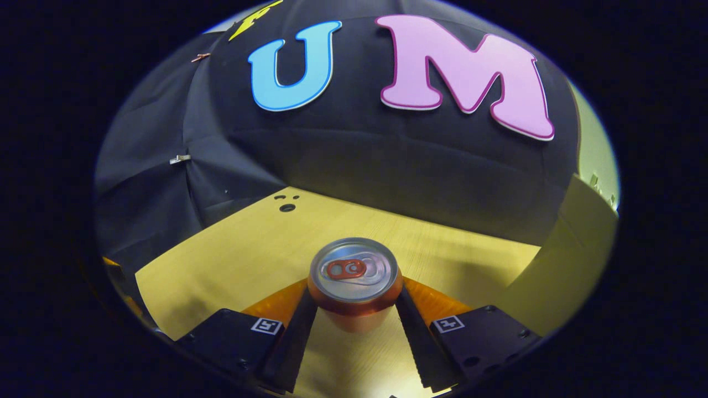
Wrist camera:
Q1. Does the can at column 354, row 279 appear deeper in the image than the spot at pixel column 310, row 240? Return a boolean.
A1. False

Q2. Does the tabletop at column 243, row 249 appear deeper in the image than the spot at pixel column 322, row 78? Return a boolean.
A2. True

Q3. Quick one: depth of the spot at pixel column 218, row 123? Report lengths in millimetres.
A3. Somewhere near 490 millimetres.

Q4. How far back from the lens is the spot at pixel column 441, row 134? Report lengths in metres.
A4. I'd say 0.287 metres.

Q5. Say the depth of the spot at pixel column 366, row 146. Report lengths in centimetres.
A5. Approximately 39.0 centimetres.

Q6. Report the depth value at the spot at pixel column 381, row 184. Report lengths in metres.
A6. About 0.465 metres.

